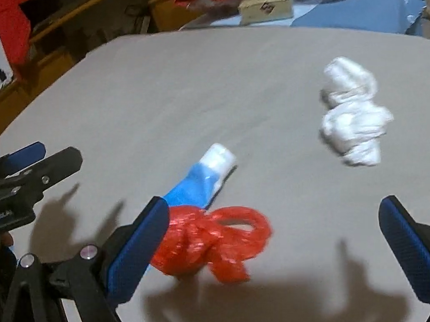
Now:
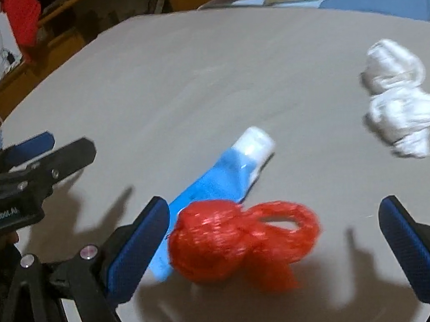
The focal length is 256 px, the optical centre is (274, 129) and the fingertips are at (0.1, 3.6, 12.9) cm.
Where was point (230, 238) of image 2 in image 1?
[190, 235]
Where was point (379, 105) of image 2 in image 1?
[331, 119]
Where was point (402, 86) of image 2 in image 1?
[354, 100]
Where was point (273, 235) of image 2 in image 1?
[229, 234]
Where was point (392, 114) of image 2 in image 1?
[340, 127]
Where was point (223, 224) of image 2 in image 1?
[186, 224]
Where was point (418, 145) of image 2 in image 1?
[367, 154]
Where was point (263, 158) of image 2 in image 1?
[226, 171]
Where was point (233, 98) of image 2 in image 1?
[205, 117]
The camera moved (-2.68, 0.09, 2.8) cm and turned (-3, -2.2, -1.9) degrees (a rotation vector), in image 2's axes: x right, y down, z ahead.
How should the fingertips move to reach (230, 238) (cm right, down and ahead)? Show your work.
Same point in image 1: (190, 235)
Lens distortion: too large to triangulate
Estimated depth ≈ 12.5 cm
Right of the camera ≈ -2.3 cm
Down from the camera ≈ 5.7 cm
From the fingertips = (right, down, depth) − fingertips = (-2.3, 5.7, 12.5) − (0.1, 3.6, 12.9) = (-2.4, 2.1, -0.4) cm
Would closing now pinch that exact spot? no
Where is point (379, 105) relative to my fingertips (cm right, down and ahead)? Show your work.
Same point in image 1: (331, 119)
Lens distortion: too large to triangulate
Estimated depth ≈ 20.4 cm
Right of the camera ≈ 8.9 cm
Down from the camera ≈ -2.0 cm
From the fingertips = (right, down, depth) − fingertips = (8.9, -2.0, 20.4) − (0.1, 3.6, 12.9) = (8.8, -5.6, 7.5) cm
Would closing now pinch that exact spot? no
